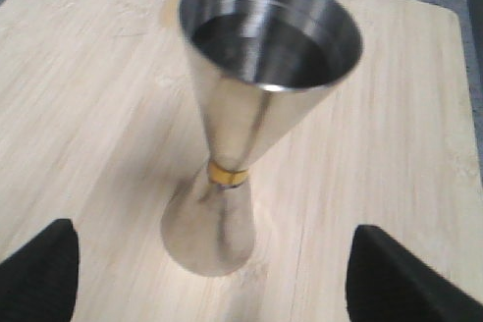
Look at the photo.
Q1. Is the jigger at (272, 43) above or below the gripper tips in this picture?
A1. In the picture, the jigger at (272, 43) is above the gripper tips.

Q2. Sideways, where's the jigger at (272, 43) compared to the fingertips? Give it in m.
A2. The horizontal offset in the image from the tool tip to the jigger at (272, 43) is 0.018 meters to the right.

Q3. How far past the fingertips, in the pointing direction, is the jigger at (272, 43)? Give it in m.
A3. The jigger at (272, 43) lies ahead of the gripper tips, along the gripper axis, by 0.050 meters.

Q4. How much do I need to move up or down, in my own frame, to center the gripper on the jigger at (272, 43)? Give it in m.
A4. In the end effector's frame, the jigger at (272, 43)'s up/down displacement from the approach line is 0.041 meters up.

